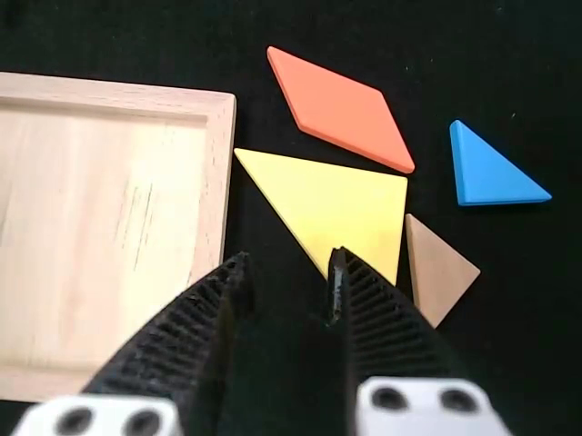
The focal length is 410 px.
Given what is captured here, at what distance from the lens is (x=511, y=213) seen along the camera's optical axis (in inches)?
6.66

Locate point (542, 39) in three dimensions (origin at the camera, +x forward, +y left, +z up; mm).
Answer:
(180, -112, 75)

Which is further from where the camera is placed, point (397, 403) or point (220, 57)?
point (220, 57)

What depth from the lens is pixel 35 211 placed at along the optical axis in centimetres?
16.2

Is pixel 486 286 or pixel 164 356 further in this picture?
pixel 486 286

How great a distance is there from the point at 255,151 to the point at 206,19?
2.41 inches

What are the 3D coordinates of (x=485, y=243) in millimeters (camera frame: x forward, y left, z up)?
(167, -80, -13)

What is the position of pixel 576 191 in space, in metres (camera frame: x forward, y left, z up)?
(0.171, -0.120, 0.009)

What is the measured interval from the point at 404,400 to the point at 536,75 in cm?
16.1

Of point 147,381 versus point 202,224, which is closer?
point 147,381

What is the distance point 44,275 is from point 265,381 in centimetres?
9.4

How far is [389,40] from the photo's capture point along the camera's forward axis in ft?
0.58

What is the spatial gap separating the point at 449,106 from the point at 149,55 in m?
0.13

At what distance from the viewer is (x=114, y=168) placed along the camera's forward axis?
0.17m

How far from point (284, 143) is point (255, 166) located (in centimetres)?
1.7

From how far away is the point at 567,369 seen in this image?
162 mm

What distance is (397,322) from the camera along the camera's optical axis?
0.328 ft

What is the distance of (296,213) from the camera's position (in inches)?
6.30

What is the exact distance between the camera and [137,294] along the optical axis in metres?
0.16

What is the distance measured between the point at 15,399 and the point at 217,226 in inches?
3.75

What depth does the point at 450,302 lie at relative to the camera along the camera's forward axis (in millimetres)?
157
